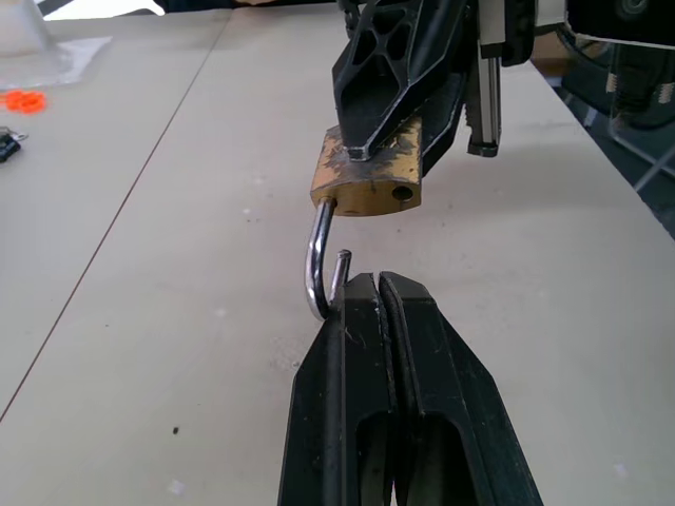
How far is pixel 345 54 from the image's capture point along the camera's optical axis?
0.344ft

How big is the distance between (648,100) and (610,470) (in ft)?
0.47

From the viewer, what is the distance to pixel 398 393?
64mm

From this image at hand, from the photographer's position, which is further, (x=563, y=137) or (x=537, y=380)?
(x=563, y=137)

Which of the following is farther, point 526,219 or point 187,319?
point 526,219

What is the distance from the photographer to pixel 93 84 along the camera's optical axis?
1.578ft

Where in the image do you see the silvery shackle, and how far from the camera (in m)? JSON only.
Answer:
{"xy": [316, 266], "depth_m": 0.090}

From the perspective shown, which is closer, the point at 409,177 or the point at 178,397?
the point at 409,177

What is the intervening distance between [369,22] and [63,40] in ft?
2.24

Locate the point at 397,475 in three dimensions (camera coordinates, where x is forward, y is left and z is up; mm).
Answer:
(65, -9, -34)

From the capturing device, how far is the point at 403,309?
0.07 m

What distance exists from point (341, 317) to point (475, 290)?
0.18 m

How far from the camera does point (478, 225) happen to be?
0.899 feet

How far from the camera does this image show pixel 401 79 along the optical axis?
9.4 cm

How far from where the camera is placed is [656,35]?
11.5 centimetres

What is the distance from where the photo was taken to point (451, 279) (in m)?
0.24

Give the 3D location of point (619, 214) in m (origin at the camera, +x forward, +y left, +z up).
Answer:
(0.276, -0.189, 0.027)

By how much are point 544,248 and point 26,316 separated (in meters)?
0.32
